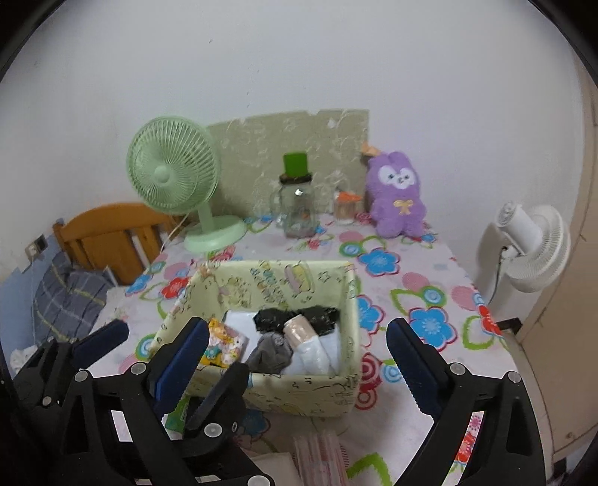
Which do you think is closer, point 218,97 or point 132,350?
point 132,350

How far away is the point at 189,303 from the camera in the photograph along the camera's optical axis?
0.813 feet

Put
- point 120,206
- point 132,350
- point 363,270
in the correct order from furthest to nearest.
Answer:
point 120,206 > point 363,270 > point 132,350

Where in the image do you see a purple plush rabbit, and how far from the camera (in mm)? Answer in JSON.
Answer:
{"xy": [396, 198], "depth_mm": 464}

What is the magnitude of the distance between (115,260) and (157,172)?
694 mm

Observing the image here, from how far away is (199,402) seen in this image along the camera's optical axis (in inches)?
7.88

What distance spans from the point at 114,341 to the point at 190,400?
12.9 cm

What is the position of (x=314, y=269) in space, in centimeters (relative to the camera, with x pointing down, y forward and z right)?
(1.6, 27.4, 2.0)

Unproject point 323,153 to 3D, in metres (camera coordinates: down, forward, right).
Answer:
(-0.264, 0.549, 0.068)

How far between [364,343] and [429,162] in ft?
1.712

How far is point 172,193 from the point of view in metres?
0.401

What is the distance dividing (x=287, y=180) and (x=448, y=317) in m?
0.393

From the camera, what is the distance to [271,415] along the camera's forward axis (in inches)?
8.18

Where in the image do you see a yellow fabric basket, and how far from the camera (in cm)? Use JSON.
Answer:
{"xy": [299, 393], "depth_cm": 16.0}

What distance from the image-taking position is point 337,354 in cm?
26.2

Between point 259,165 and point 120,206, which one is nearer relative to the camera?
point 259,165

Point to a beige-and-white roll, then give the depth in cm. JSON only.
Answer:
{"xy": [303, 333], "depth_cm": 24.7}

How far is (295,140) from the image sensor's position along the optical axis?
1.756ft

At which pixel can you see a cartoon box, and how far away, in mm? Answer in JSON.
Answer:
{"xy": [224, 342], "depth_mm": 254}

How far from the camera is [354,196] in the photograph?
505mm

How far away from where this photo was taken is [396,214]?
18.28 inches
